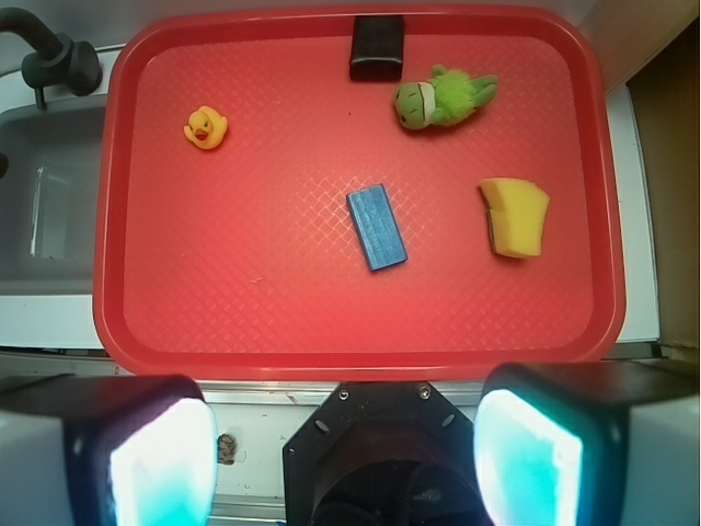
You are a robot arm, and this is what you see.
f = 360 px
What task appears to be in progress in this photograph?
A gripper appears to be positioned to pick up or rearrange small objects on a tray.
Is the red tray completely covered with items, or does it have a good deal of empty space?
The red tray has a good deal of empty space.
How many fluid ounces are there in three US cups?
24 fluid ounces
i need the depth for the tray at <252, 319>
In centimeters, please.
28.5 centimeters
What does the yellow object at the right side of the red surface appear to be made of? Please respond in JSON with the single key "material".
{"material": "sponge foam"}
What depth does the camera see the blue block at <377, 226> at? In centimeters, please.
27.3 centimeters
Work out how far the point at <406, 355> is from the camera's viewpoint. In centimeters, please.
27.5 centimeters
